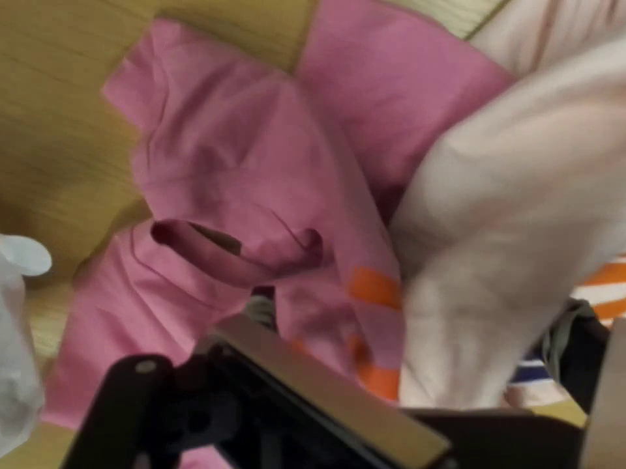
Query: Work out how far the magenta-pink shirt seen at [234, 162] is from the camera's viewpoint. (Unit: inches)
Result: 7.3 inches
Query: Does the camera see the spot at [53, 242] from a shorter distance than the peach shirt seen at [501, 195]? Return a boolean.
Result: False
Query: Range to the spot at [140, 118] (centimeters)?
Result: 18.8 centimeters
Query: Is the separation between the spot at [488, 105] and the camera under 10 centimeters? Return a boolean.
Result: False
